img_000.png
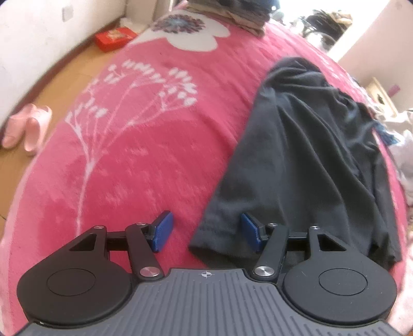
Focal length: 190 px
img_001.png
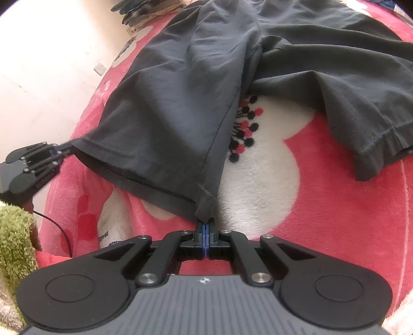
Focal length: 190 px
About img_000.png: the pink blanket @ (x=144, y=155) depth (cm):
17.2
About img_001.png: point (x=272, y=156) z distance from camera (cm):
17.3
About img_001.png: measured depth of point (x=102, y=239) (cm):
23.9
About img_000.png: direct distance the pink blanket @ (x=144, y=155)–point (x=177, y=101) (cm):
7.7
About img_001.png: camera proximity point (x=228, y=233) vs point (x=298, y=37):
point (x=228, y=233)
